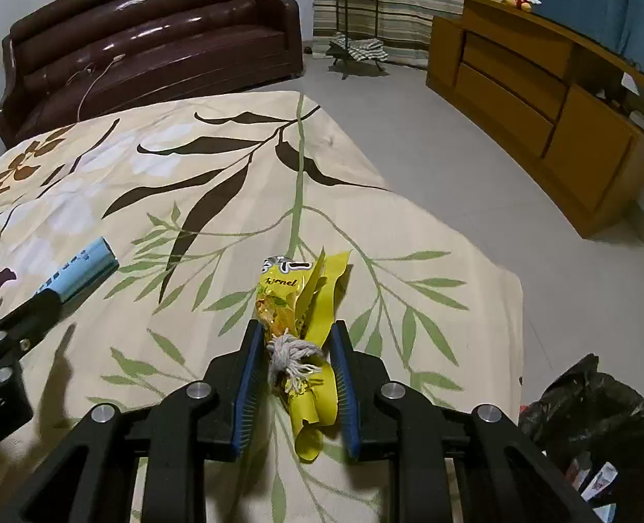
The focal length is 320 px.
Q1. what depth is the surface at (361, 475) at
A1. Approx. 9.3 cm

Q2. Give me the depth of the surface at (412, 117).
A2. Approx. 146.6 cm

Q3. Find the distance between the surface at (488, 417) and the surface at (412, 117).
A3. Approx. 165.1 cm

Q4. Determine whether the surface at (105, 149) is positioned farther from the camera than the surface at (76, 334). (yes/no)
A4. Yes

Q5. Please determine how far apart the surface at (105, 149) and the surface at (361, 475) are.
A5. Approx. 34.5 cm

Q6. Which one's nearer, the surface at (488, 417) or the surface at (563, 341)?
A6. The surface at (488, 417)

